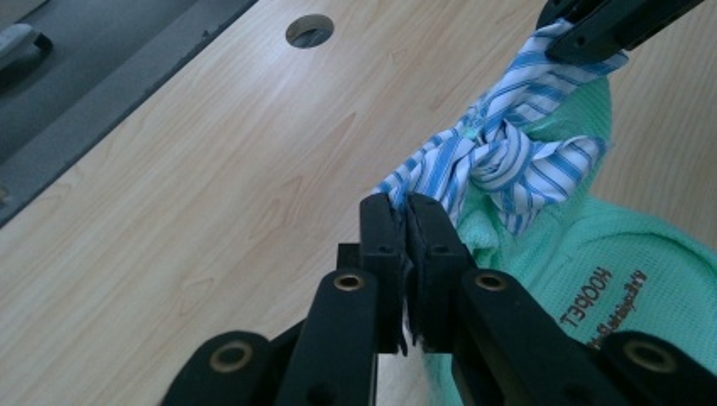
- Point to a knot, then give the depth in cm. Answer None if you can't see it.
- <499, 156>, 11 centimetres
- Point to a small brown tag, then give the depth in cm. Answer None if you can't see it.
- None
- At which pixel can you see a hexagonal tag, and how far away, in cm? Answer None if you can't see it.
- None
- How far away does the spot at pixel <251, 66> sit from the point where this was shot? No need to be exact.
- around 35 centimetres
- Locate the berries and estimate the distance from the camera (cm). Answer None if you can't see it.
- None
